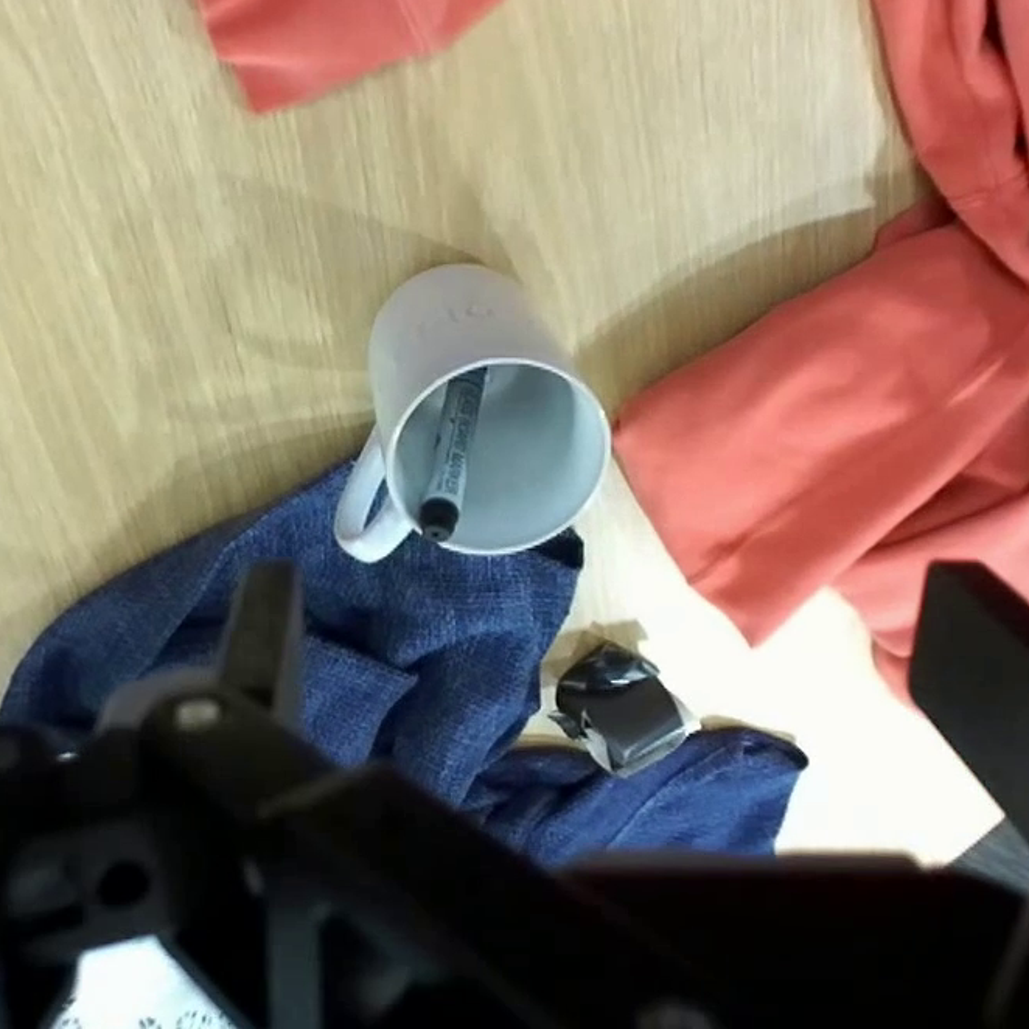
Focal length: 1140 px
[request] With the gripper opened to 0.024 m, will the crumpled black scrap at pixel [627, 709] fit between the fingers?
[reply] no
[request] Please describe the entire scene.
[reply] A white mug with a marker inside it stands on a light wooden surface, partly surrounded by dark blue and coral-red fabric. A crumpled, shiny black item lies near the blue fabric. Dark parts of a gripper occupy the lower part of the view.
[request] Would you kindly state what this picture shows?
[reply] The picture shows a view past a black gripper of a wooden surface holding a white mug with a marker in it, pieces of blue and red cloth, and a crumpled black item.
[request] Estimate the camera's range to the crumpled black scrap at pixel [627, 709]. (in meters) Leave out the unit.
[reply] 0.619
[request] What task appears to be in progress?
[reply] Possibly tidying or sorting items on a table.
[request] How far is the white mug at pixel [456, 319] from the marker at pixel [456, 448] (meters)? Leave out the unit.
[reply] 0.052
